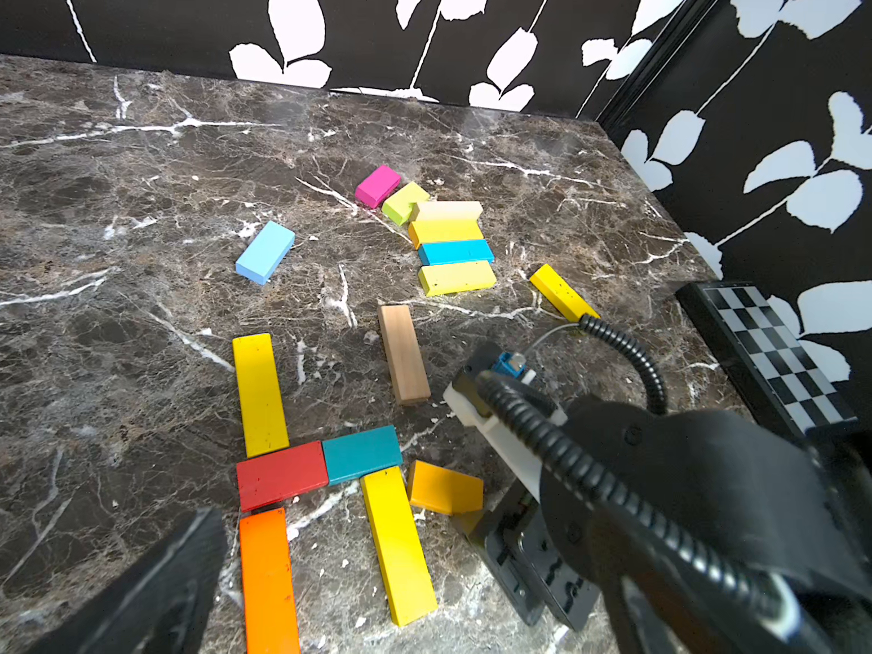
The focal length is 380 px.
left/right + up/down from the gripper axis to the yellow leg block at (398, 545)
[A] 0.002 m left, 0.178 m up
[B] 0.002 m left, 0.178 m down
B
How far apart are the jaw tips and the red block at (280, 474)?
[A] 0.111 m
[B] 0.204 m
B
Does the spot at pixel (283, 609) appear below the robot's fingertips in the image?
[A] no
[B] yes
B
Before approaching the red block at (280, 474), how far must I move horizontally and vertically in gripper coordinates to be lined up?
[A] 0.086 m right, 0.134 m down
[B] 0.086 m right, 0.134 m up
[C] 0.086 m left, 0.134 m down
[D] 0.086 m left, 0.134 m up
C
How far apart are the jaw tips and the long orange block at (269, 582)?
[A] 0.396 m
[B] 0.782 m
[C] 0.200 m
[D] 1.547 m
C
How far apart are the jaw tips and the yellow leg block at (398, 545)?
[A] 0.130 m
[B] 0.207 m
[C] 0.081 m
B
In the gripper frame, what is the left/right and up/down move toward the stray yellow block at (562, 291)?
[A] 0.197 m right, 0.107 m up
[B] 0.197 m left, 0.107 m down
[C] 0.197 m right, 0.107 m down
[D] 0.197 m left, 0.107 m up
C
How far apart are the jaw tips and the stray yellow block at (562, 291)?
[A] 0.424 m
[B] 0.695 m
A
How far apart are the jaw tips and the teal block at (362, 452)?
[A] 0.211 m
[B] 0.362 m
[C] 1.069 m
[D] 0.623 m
A
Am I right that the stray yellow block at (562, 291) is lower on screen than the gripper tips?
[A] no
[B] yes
A
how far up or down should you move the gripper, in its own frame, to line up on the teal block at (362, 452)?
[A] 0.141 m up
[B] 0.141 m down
B
